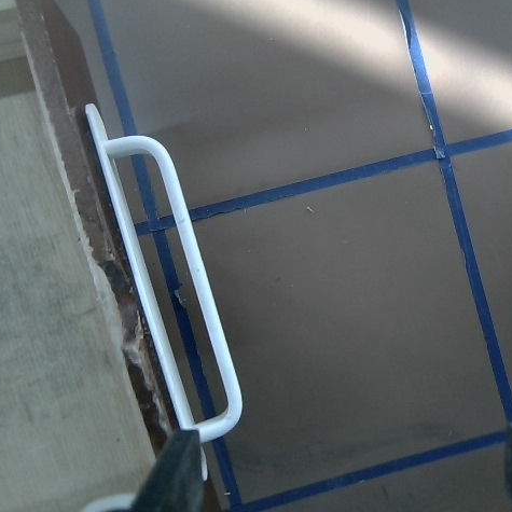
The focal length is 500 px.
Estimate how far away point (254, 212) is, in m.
0.398
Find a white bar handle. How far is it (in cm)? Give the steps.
Location: (124, 146)
Opposite edges: (129, 136), (218, 437)
Size in the image = √((218 - 129)² + (437 - 136)²) = 314 px
Physical size ≈ 16.1 cm
Distance = focal length · physical size / size in the image = 500 · 16.1 / 314 = 25.6 cm
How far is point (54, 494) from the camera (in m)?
0.281
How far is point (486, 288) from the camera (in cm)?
40.5
